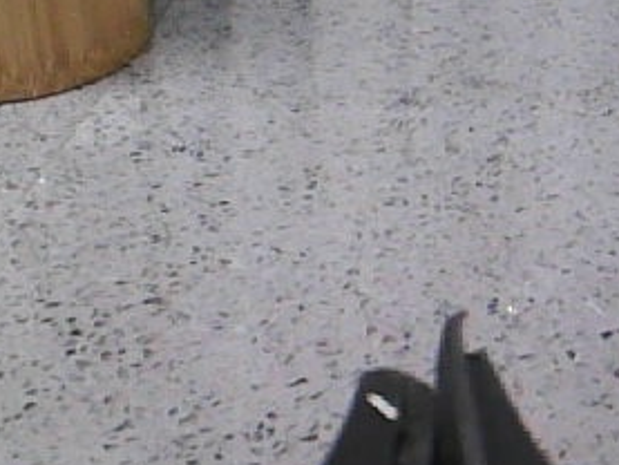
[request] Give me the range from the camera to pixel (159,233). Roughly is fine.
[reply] Looks like 25 centimetres.
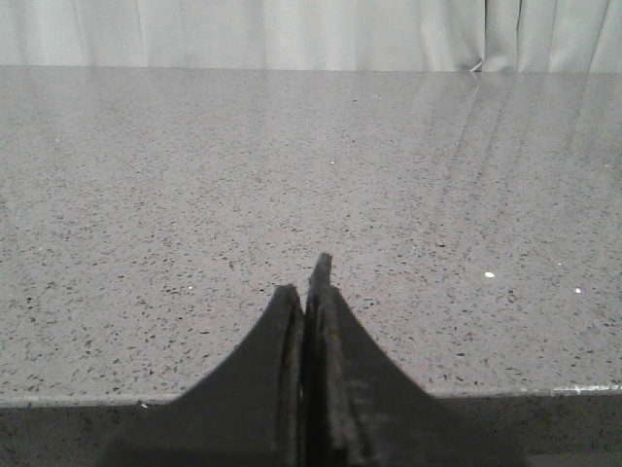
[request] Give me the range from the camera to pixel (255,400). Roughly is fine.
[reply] Looks like 7 centimetres.
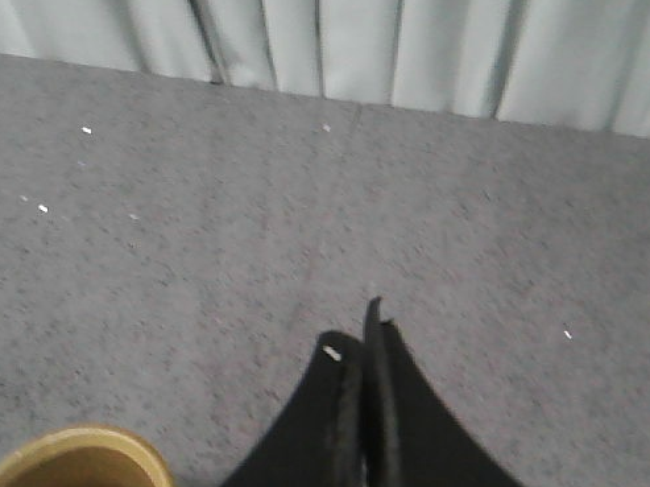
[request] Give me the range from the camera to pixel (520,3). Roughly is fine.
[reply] Looks like 56 centimetres.
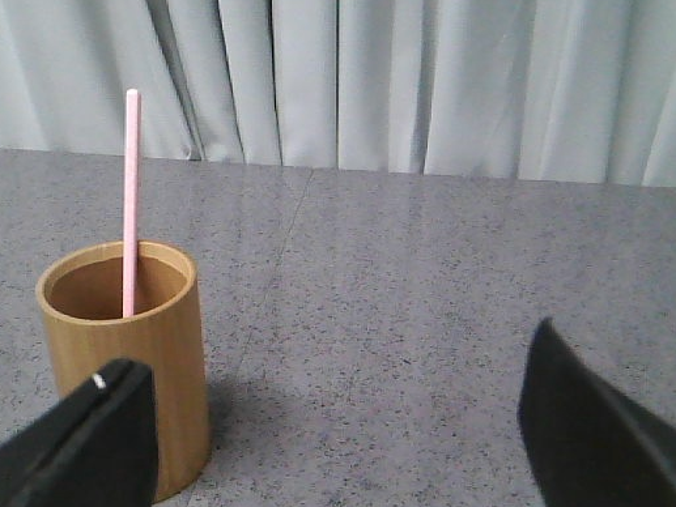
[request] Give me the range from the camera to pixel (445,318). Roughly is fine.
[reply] Looks like 54 centimetres.
